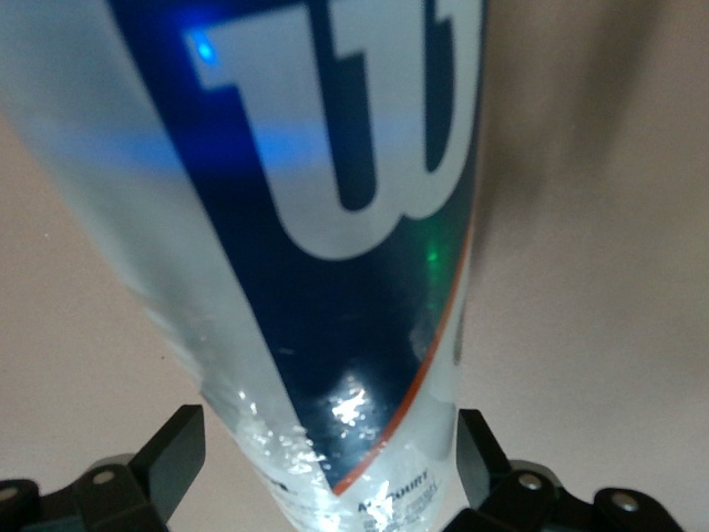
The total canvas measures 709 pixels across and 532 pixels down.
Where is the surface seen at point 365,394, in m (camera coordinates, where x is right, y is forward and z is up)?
(0.001, 0.082, -0.024)

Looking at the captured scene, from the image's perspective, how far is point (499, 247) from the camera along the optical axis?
0.499 feet

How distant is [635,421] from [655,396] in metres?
0.029

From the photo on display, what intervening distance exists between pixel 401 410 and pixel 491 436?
53mm

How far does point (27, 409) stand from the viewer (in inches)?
8.29

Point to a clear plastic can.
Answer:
(332, 243)

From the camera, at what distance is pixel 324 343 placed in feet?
0.232

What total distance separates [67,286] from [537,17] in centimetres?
17.2

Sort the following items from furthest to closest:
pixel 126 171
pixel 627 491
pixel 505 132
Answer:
pixel 505 132, pixel 627 491, pixel 126 171

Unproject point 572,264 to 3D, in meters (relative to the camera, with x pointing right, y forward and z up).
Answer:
(0.080, 0.159, 0.002)

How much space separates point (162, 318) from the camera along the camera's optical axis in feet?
0.245

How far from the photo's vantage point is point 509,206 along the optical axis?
140 millimetres

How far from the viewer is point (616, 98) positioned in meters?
0.116

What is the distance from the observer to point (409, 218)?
63mm

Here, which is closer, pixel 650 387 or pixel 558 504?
pixel 558 504

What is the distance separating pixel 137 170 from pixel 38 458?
27.8cm

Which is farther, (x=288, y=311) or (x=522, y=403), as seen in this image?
(x=522, y=403)

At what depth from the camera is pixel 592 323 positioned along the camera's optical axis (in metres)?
0.183
